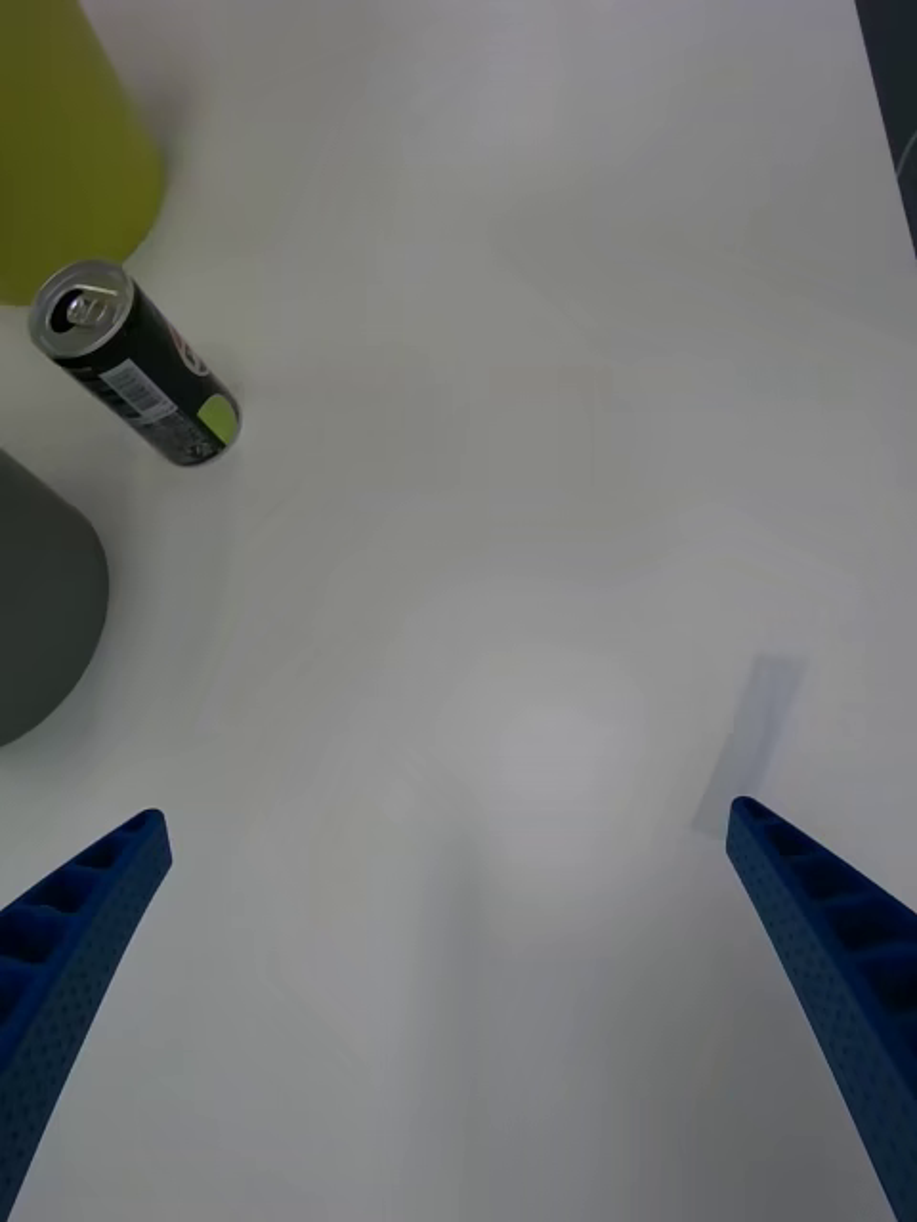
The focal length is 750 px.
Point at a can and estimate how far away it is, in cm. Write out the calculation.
Position in the image: (138, 367)
Endpoints: (99, 402), (175, 327)
Size in the image = sqrt((175 - 99)**2 + (402 - 327)**2) = 107 px
Physical size ~ 5.1 cm
Depth = focal length * physical size / size in the image = 750 * 5.1 / 107 = 35.7 cm
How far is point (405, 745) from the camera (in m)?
0.346
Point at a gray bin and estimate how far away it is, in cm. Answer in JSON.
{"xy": [39, 611], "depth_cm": 35.8}
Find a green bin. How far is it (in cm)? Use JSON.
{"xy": [67, 134], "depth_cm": 41.1}
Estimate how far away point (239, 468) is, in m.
0.411
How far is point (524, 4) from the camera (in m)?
0.466
